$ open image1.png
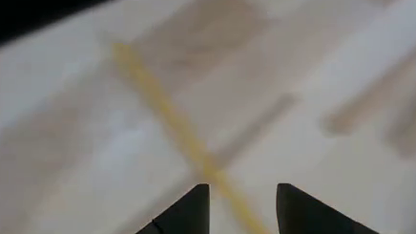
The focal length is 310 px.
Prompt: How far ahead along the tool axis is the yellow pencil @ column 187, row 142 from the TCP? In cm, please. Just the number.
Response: 8.0

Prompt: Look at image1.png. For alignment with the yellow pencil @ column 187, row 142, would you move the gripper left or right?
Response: left

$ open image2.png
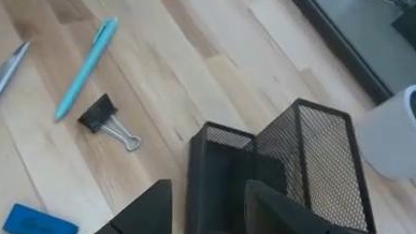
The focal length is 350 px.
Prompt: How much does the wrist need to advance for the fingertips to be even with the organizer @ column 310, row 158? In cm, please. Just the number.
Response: 15.4

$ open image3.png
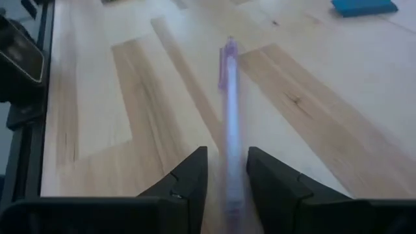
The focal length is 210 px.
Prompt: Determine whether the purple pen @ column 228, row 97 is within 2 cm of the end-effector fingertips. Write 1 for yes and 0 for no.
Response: 0

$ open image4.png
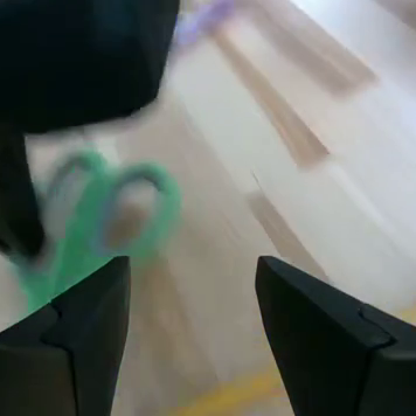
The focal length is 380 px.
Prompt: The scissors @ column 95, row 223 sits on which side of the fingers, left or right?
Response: left

